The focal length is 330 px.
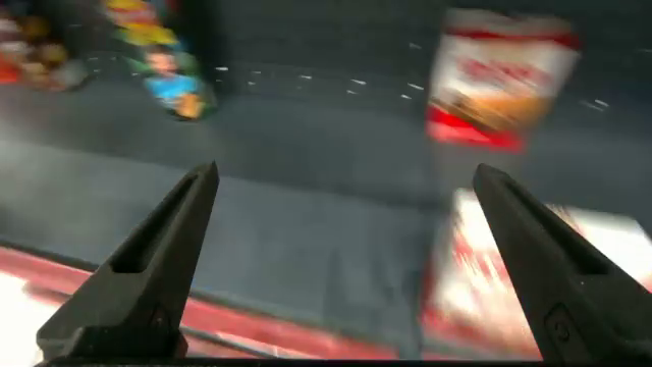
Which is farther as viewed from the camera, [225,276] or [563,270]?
[225,276]

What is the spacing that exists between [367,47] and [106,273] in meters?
0.396

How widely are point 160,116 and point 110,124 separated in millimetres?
71

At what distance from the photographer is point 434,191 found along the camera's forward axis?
0.364 metres

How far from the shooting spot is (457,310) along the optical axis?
0.222 m

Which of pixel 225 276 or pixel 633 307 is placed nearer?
pixel 633 307

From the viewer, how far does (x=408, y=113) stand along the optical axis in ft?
1.432

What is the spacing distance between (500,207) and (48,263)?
432 millimetres

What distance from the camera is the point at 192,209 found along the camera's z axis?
0.317 feet

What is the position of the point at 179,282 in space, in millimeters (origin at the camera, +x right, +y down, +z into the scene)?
(-38, 26, 89)

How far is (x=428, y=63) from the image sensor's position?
1.313ft

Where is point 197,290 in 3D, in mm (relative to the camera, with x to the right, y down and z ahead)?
(-122, 103, 322)

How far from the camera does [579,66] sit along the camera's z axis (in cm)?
36.4

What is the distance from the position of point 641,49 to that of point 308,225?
0.389 m

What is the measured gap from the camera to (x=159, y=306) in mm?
77

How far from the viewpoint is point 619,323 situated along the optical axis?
65mm

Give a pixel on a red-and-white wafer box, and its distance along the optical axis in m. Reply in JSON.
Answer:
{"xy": [499, 87], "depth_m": 0.332}

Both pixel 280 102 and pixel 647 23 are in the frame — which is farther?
pixel 280 102
